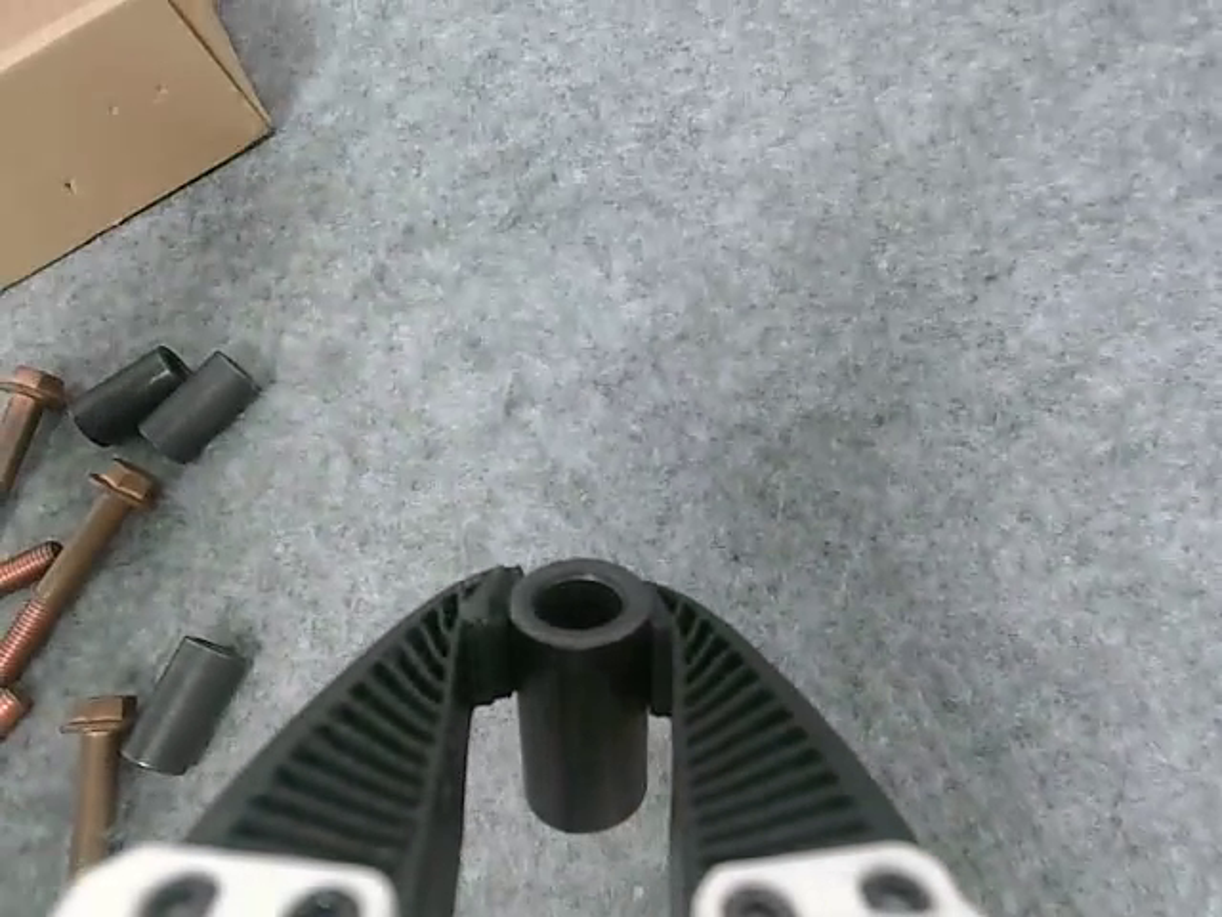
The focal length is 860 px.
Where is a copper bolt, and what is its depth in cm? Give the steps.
Position in the image: (100, 721)
Edge pixels: (68, 873), (102, 697)
Span in the image = sqrt((102 - 68)^2 + (873 - 697)^2) = 179 px
Real span ≈ 4.8 cm
Depth = focal length * real span / span in the image = 860 * 4.8 / 179 = 23.1 cm
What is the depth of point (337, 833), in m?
0.081
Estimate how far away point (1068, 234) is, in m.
0.256
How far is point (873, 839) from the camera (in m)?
0.081
